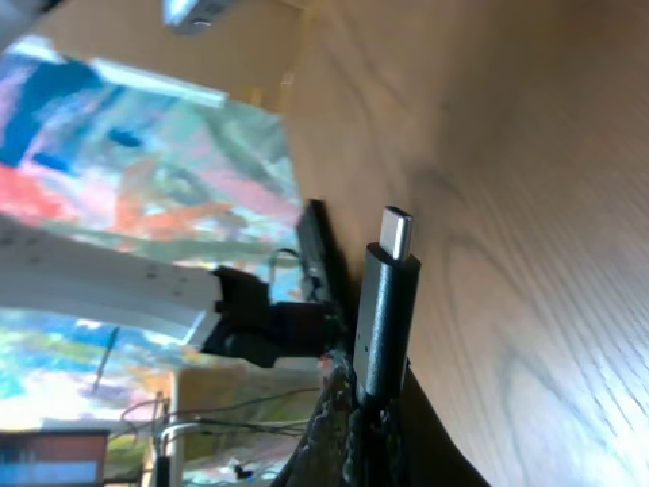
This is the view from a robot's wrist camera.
Find the depth of the spot at pixel (538, 422). Answer: The depth is 27.5 cm.
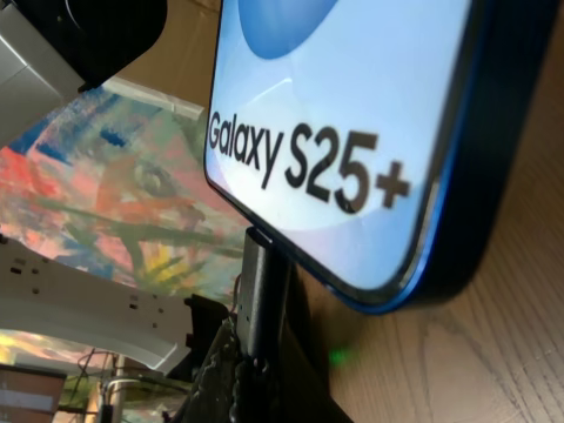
Find the depth of the spot at pixel (202, 304). Answer: The depth is 40.4 cm.
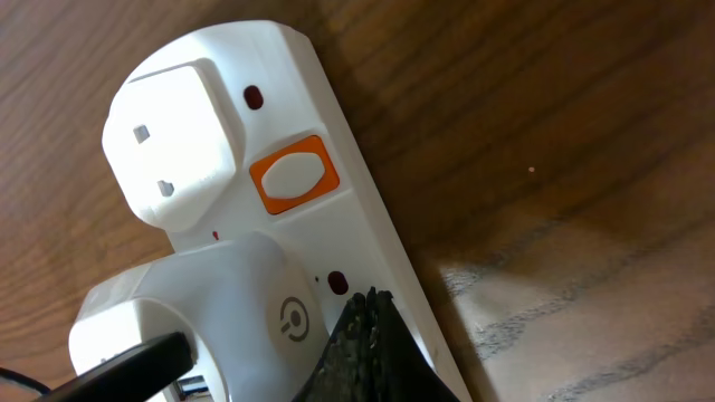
Find the depth of the spot at pixel (208, 121). Answer: The depth is 10.0 cm.
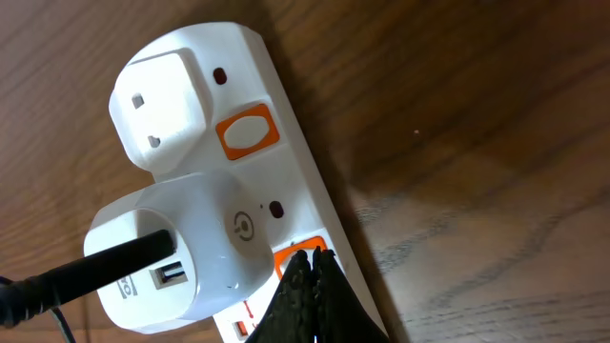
Find the depth of the spot at pixel (530, 314). Answer: The depth is 11.6 cm.
